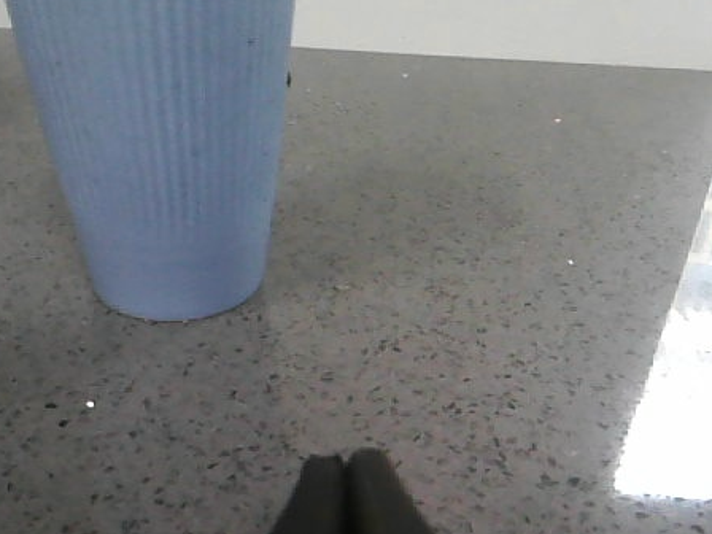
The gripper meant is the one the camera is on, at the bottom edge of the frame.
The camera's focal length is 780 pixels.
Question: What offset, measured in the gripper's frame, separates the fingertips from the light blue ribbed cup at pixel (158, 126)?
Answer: 50 mm to the left; 42 mm up; 108 mm forward

